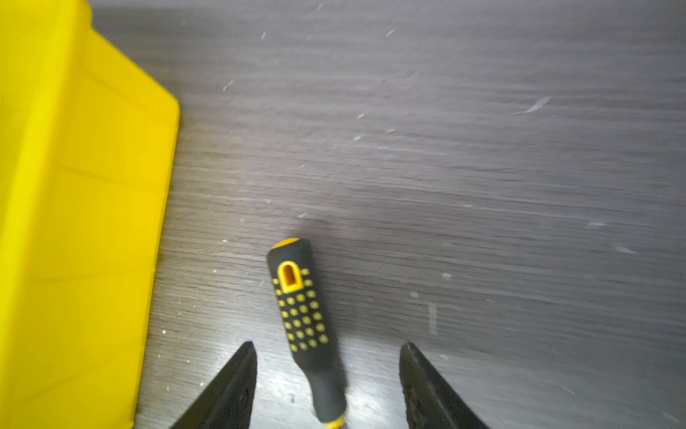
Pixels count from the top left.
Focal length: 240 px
In image terms, the vertical direction the screwdriver located at (301, 315) must move to reach the bin located at (74, 222) is up.
compared to the bin located at (74, 222), the screwdriver located at (301, 315) is more to the right in this shot.
